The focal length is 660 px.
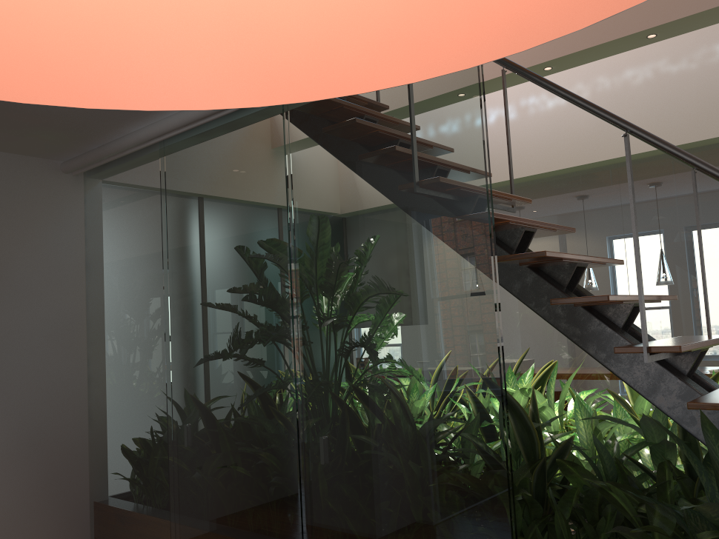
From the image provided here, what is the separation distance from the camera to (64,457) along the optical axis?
3668 mm

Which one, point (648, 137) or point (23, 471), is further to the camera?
point (23, 471)

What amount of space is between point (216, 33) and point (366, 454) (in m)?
2.25

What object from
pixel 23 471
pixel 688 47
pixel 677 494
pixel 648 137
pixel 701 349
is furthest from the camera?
pixel 688 47

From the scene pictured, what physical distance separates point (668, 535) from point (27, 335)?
10.6 feet

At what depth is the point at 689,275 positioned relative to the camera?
398 centimetres

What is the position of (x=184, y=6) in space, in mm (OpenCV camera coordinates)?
(-72, -109, 271)

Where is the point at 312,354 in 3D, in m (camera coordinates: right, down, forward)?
(-0.18, 0.33, 2.58)

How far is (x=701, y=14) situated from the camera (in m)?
3.17

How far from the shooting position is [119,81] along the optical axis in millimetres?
266

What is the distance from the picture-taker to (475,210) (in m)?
2.12

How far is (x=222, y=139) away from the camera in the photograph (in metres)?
3.00

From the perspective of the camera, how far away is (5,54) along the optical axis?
0.24 meters

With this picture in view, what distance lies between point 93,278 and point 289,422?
5.89 feet

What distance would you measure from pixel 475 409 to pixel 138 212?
222cm

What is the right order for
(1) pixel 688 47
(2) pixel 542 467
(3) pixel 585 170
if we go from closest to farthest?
1. (2) pixel 542 467
2. (1) pixel 688 47
3. (3) pixel 585 170

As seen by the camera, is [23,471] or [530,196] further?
[530,196]

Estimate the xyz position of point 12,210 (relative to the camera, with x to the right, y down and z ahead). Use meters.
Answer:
(-1.89, -0.32, 3.59)

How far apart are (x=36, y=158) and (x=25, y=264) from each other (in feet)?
2.01

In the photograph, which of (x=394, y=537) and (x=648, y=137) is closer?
(x=648, y=137)

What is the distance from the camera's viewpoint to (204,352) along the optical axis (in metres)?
3.04

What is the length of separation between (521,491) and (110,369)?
234cm

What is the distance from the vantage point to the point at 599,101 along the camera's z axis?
4.23 meters
